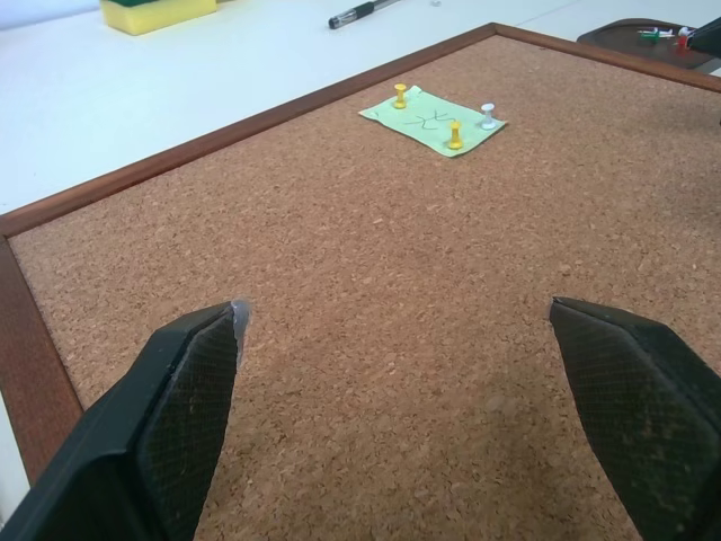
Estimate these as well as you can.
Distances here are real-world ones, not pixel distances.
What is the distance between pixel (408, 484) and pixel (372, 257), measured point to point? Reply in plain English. Looks like 8.6 cm.
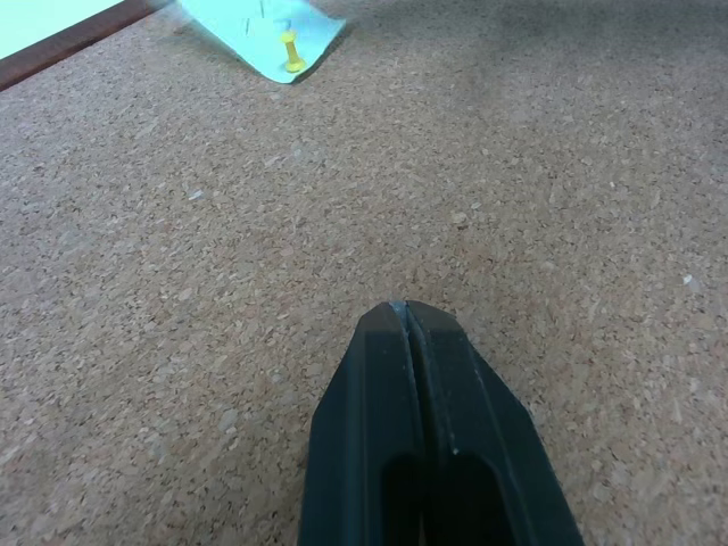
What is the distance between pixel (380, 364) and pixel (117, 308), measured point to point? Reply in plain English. Looks like 7.2 cm.
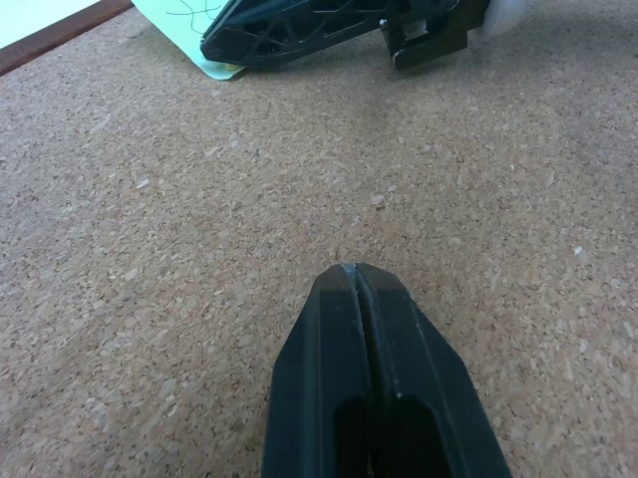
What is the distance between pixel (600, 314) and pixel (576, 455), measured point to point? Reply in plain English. Looks like 3.6 cm.
